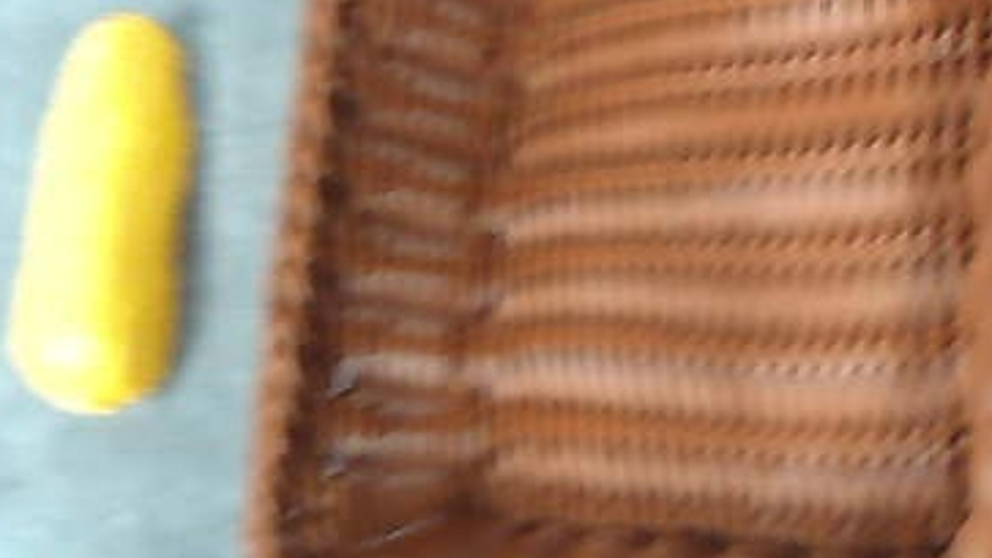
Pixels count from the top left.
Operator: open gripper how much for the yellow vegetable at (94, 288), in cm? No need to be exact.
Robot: The physical width of the yellow vegetable at (94, 288) comes out to 5 cm.
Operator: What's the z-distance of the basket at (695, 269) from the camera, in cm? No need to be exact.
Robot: Looking through the camera, the basket at (695, 269) is about 31 cm away.
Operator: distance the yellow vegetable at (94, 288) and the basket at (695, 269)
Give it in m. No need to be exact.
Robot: The Euclidean distance from the yellow vegetable at (94, 288) to the basket at (695, 269) measures 0.19 m.
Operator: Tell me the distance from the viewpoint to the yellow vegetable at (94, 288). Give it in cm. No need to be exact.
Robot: The camera is separated from the yellow vegetable at (94, 288) by 38 cm.
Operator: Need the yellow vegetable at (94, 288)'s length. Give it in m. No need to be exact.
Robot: Lengthwise, the yellow vegetable at (94, 288) comes in at around 0.13 m.
